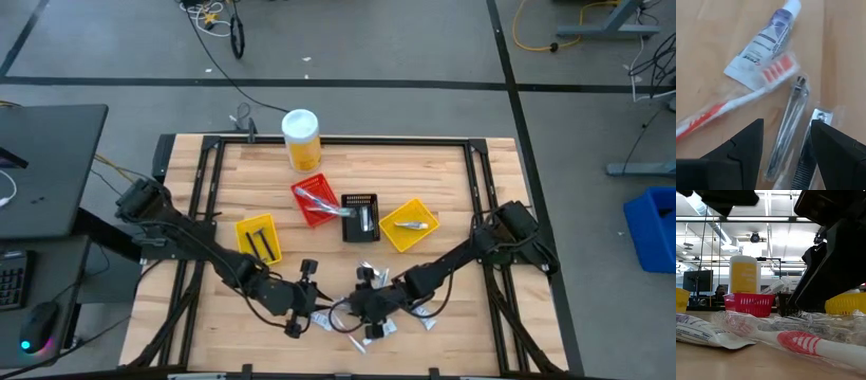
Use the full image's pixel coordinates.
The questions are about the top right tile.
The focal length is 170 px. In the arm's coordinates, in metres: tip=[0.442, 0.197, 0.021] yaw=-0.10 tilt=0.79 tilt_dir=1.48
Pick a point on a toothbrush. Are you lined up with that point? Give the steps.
Toothbrush: pixel (707, 118)
Where the gripper would land if lowered straight down: (788, 133)
Offset right in the picture ≈ -0.065 m
Offset up in the picture ≈ 0.013 m
Picture right, in the arm's axes = (cos(yaw), sin(yaw)) = (cos(-0.10), sin(-0.10)) = (0.995, -0.100)
Picture up, in the arm's axes = (-sin(yaw), cos(yaw)) = (0.100, 0.995)
Move = offset right × picture right + offset up × picture up = -0.065 × (0.995, -0.100) + 0.013 × (0.100, 0.995) = (-0.063, 0.019) m
Target = tip + move = (0.442, 0.197) + (-0.063, 0.019) = (0.379, 0.216) m
Distance to move = √((-0.063)² + 0.019²) = 0.066 m
Lined up (within 0.02 m)? 0.066 ≥ 0.02, so no
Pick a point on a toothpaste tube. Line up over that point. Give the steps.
Toothpaste tube: pixel (765, 39)
Where the gripper would land if lowered straight down: (788, 133)
Offset right in the picture ≈ -0.020 m
Offset up in the picture ≈ 0.085 m
Picture right, in the arm's axes = (cos(yaw), sin(yaw)) = (cos(-0.10), sin(-0.10)) = (0.995, -0.100)
Picture up, in the arm's axes = (-sin(yaw), cos(yaw)) = (0.100, 0.995)
Move = offset right × picture right + offset up × picture up = -0.020 × (0.995, -0.100) + 0.085 × (0.100, 0.995) = (-0.011, 0.087) m
Target = tip + move = (0.442, 0.197) + (-0.011, 0.087) = (0.431, 0.284) m
Distance to move = √((-0.011)² + 0.087²) = 0.088 m
Lined up before moving (within 0.02 m)? 0.088 ≥ 0.02, so no
